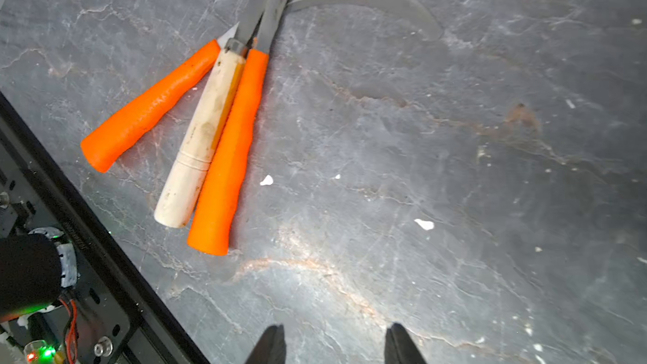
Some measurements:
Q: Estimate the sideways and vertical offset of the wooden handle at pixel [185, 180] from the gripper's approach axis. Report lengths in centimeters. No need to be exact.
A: Left: 11 cm; down: 2 cm
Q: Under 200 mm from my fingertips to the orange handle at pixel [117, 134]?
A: No
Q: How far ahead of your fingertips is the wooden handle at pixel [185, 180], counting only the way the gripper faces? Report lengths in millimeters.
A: 132 mm
